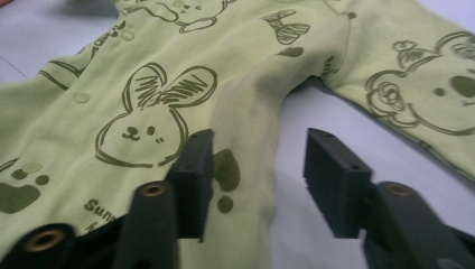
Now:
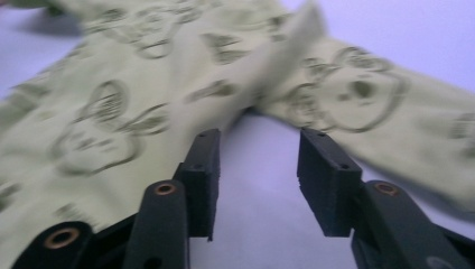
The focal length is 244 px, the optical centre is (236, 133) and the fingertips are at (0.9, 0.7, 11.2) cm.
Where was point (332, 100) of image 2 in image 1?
[423, 93]
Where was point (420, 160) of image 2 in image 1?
out of view
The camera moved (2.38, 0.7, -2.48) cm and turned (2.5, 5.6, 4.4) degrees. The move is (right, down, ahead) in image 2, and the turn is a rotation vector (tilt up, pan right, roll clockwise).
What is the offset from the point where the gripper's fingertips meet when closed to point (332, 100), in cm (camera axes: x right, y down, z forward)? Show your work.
In image 1: (423, 93)
Lens distortion: small
Without the rotation = (423, 93) rotated by (-2.5, -5.6, -4.4) degrees = (384, 94)
Disparity in x = 384 − 332 = 52 px
Pixels from centre = 384 − 236 = 148 px
Depth = (focal length × move right − pixels from centre × move ahead) ÷ disparity = (244 × 2.38 − 148 × (-2.48)) ÷ 52 = (580.72 − (-367.04)) ÷ 52 = 947.76 ÷ 52 = 18.2 cm
Right of the camera = (x − centre x) × depth ÷ focal length = (332 − 236) × 18.2 ÷ 244 = 7.2 cm
Down from the camera = (y − centre y) × depth ÷ focal length = (100 − 133) × 18.2 ÷ 244 = -2.5 cm
Offset = (right, down, depth) − fingertips = (7.2, -2.5, 18.2) − (0.9, 0.7, 11.2) = (6.3, -3.2, 7.0) cm
Between the fingers? no
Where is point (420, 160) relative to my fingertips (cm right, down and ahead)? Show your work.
In image 1: out of view, so can't triangulate
Depth by eye ≈ 14.0 cm
Right of the camera = (x − centre x) × depth ÷ focal length = (420 − 236) × 14.0 ÷ 244 = 10.6 cm
Down from the camera = (y − centre y) × depth ÷ focal length = (160 − 133) × 14.0 ÷ 244 = 1.5 cm
Offset = (right, down, depth) − fingertips = (10.6, 1.5, 14.0) − (0.9, 0.7, 11.2) = (9.7, 0.8, 2.8) cm
Between the fingers? no
